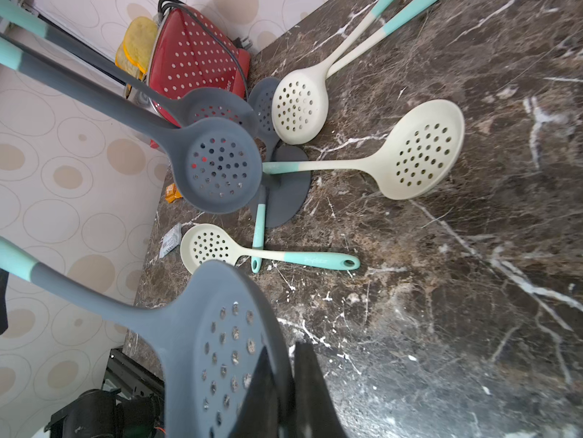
In this picture, how far from the camera is point (294, 261)? Measure in mm. Answer: 341 millimetres.
In this picture, how far from the camera is point (87, 387)? Measure in mm. Answer: 629 millimetres.
In this picture, how far from the camera is point (219, 174)? Measure in mm. Answer: 291 millimetres.
In this picture, how far from the camera is point (105, 405)? Measure in mm. Answer: 399 millimetres.
In this picture, how far from the camera is point (548, 61)? Measure in mm. Answer: 235 millimetres.
In this picture, how far from the camera is point (357, 114)? Measure in mm. Answer: 359 millimetres.
Point (44, 60): less than 130 millimetres from camera? Answer yes or no. Answer: No.
Judging from the image, how far is point (357, 114) from point (44, 60)? Measure in mm. Answer: 339 millimetres.
